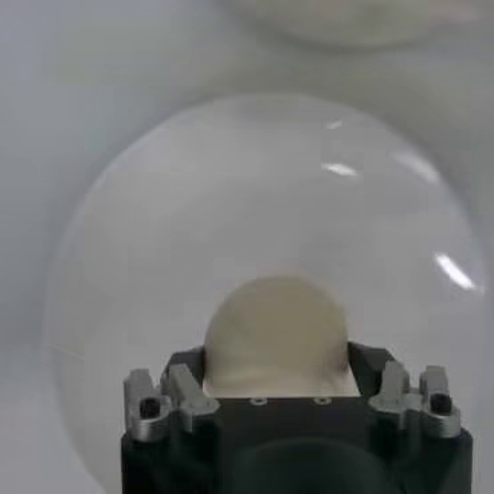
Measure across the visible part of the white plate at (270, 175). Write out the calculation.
Real span ≈ 30.0 cm
Edge pixels: (43, 318), (472, 239)
Span in pixels = √((472 - 43)² + (318 - 239)²) = 436 px
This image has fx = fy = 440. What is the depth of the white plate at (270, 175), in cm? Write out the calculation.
Distance = focal length × real span / span in pixels = 440 × 30.0 / 436 = 30.3 cm
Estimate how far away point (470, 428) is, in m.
0.359
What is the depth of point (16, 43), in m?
0.287
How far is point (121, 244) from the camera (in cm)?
28.8
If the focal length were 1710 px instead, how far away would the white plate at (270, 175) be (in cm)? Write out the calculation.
Distance = focal length × real span / span in pixels = 1710 × 30.0 / 436 = 117.7 cm
